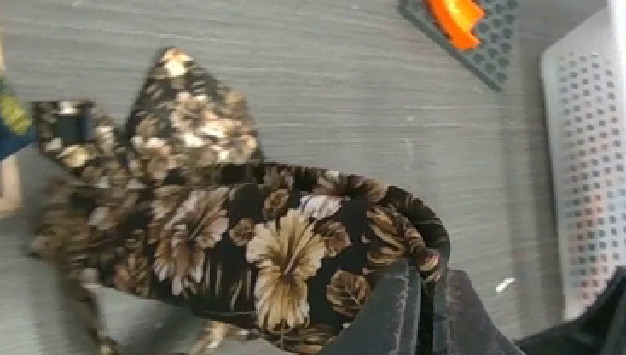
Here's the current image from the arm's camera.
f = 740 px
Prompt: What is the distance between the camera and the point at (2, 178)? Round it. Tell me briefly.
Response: Depth: 32 cm.

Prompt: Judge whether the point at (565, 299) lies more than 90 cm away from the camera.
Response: no

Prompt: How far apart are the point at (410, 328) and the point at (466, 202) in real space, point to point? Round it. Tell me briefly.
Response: roughly 49 cm

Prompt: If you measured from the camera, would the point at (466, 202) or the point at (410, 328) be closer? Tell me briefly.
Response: the point at (410, 328)

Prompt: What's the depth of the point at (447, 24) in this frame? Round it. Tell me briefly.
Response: Maybe 58 cm.

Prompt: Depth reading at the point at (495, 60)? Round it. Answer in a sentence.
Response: It's roughly 63 cm from the lens.

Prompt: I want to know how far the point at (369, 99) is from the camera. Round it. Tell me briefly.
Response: Roughly 53 cm from the viewpoint.

